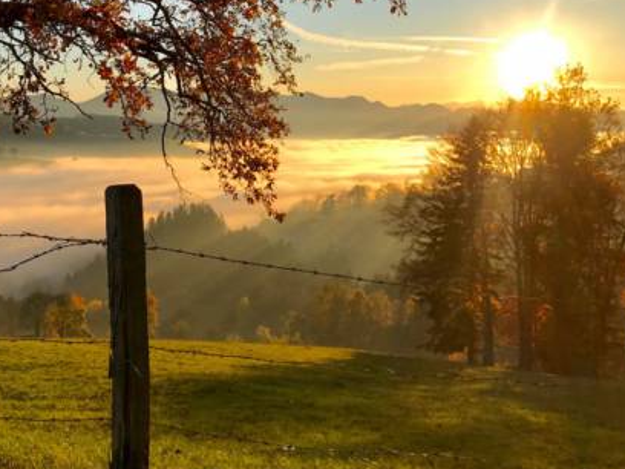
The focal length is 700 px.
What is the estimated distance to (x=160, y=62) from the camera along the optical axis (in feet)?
51.5

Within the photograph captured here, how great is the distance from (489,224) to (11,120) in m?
33.6

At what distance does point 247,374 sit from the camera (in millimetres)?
27905

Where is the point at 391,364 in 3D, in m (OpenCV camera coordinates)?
(4.12, 6.83, 37.95)

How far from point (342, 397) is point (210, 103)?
12.1 metres

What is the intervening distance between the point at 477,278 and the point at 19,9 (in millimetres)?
33396

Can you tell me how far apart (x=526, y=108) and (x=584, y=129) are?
3284mm

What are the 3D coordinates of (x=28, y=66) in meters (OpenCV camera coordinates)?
(-6.02, -3.56, 14.37)

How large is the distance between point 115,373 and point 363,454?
28.5ft

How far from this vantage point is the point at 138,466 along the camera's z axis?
5.99m

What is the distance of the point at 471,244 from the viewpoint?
44505mm

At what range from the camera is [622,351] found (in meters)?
49.3

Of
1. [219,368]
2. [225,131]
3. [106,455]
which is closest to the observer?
[106,455]

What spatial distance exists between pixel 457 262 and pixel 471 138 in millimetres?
7839

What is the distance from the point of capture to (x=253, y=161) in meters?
16.0

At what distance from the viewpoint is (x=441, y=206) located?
148 feet

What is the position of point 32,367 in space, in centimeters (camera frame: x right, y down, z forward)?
(-1047, 497, 2575)

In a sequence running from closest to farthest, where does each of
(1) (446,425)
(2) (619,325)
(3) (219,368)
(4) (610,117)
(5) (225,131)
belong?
(5) (225,131), (1) (446,425), (3) (219,368), (4) (610,117), (2) (619,325)

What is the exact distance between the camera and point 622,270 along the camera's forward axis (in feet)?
136

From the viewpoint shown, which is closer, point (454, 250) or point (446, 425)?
point (446, 425)

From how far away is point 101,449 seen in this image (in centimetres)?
1086

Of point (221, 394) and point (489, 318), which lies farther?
point (489, 318)

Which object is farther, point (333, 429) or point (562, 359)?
point (562, 359)
